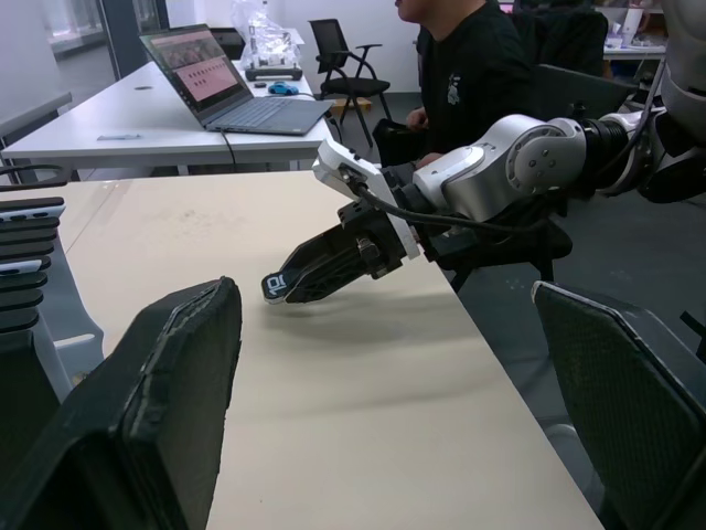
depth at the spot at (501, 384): 12 in
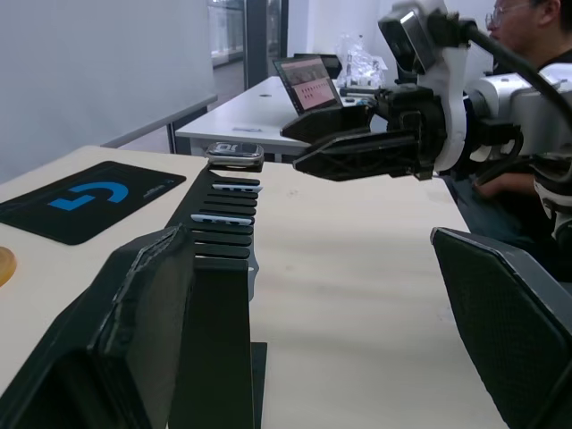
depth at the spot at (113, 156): 30 in
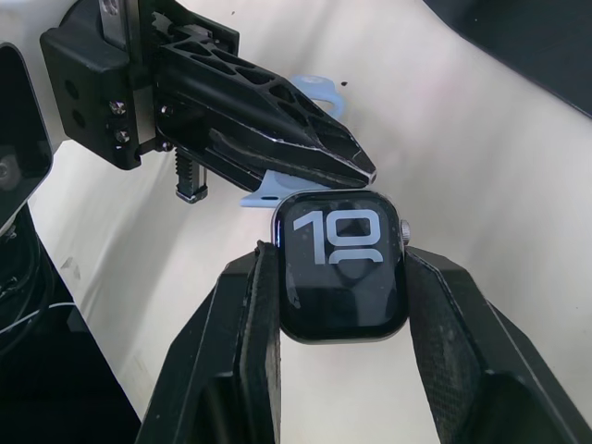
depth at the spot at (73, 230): 14 in
